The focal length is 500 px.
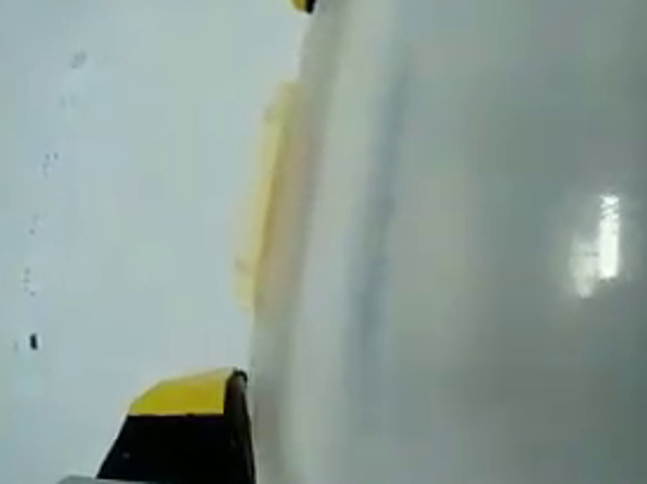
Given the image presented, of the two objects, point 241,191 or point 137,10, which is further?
point 137,10

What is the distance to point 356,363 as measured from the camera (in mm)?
152

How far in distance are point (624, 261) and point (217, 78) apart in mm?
215

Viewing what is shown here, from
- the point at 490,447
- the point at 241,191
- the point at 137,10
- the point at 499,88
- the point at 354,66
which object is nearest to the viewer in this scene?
the point at 490,447

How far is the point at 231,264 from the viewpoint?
0.226 m

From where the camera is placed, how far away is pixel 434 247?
14.7cm

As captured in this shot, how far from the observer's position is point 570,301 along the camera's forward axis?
124 mm

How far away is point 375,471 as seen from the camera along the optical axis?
0.462 feet

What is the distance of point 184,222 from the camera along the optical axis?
246 millimetres

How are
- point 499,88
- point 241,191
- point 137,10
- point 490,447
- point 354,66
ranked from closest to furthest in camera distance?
point 490,447 → point 499,88 → point 354,66 → point 241,191 → point 137,10

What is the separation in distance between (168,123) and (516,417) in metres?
0.228

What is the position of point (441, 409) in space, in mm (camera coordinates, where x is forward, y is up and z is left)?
(136, -49, -30)

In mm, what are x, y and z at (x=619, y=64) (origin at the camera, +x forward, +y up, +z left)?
(128, 54, -91)

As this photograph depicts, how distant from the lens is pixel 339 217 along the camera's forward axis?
16.6cm

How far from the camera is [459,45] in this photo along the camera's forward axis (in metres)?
0.155

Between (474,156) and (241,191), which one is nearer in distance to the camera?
(474,156)

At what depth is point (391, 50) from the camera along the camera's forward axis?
17.0 centimetres

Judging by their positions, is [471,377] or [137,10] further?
[137,10]

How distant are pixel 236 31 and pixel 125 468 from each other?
23.4 cm

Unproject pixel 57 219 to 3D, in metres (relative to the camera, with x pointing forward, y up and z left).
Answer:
(0.314, 0.005, 0.189)

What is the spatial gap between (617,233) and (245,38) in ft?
0.684

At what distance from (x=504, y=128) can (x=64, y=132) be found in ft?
1.044
